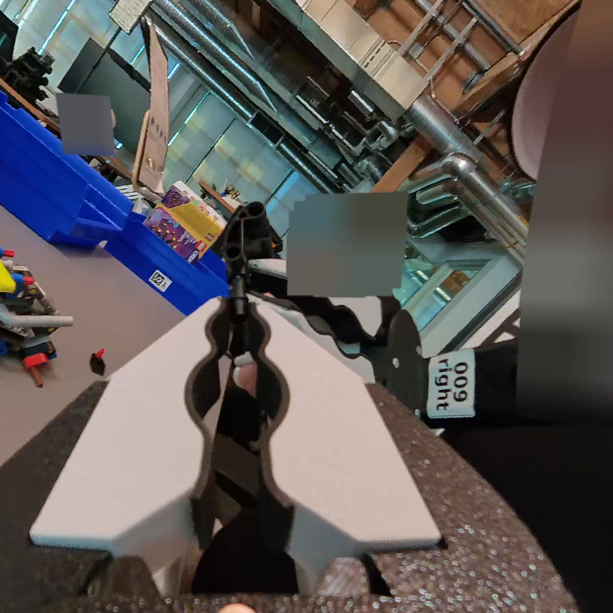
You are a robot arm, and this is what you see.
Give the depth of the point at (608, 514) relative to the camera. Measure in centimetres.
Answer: About 23.2 centimetres.
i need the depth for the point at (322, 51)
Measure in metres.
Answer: About 3.820 metres.
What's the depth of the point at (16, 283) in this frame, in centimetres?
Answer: About 22.9 centimetres.
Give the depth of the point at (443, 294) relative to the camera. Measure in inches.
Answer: About 194.5 inches.
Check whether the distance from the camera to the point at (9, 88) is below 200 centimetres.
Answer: No.
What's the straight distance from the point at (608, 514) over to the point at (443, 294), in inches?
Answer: About 192.4 inches.
